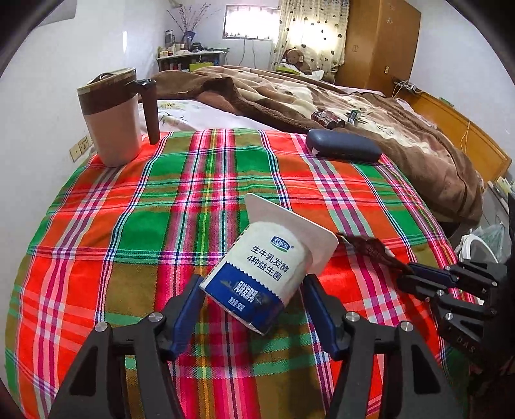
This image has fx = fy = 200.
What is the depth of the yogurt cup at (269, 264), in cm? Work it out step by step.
True size: about 6.1 cm
Endpoints: (240, 322), (295, 213)
Apparent size = sqrt((295 - 240)^2 + (322 - 213)^2) = 122 px
Distance = focal length * true size / apparent size = 200 * 6.1 / 122 = 10.0 cm
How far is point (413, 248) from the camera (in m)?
0.172
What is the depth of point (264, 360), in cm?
10.5
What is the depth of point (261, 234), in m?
0.104
